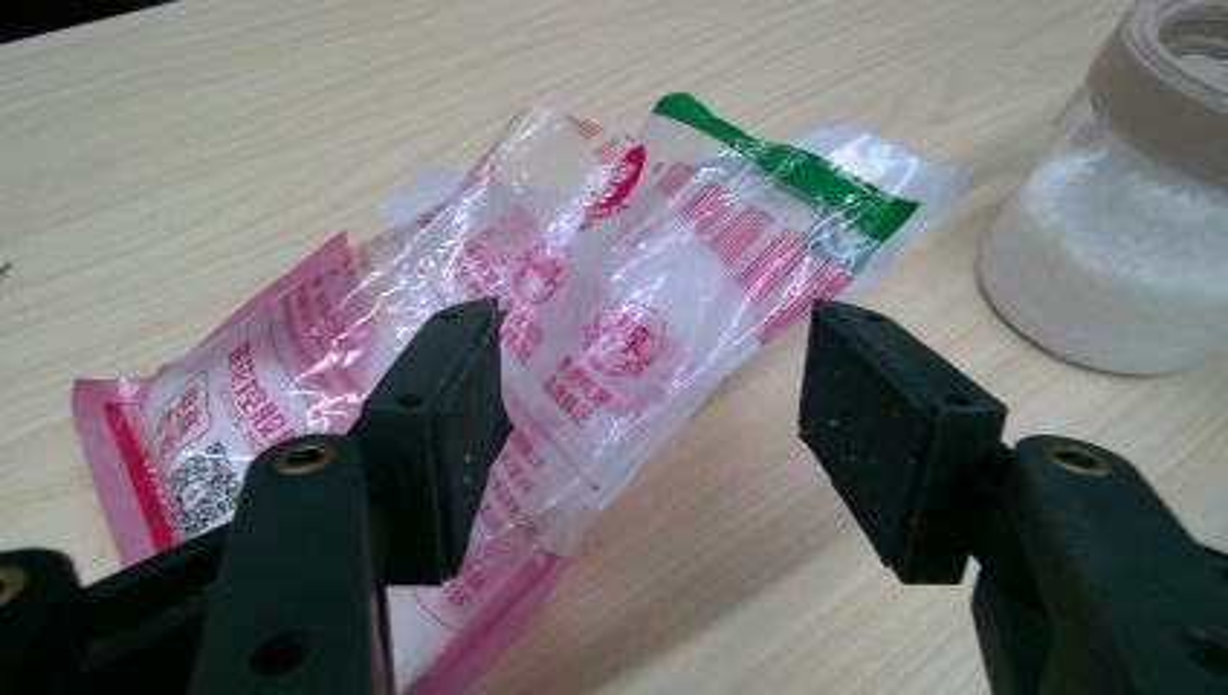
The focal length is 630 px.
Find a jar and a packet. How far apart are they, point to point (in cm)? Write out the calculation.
Jar: pixel (1113, 247), depth ≈ 18.5 cm
Packet: pixel (580, 291), depth ≈ 16.2 cm
Gap in the image plane ≈ 15.7 cm
Depth gap = 18.5 - 16.2 = 2.3 cm
Straight-line distance = sqrt(gap in the image plane^2 + depth gap^2) = sqrt(15.7^2 + 2.3^2) = 15.9 cm
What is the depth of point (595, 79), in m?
0.330
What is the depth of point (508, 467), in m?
0.148
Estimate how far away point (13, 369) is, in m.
0.224
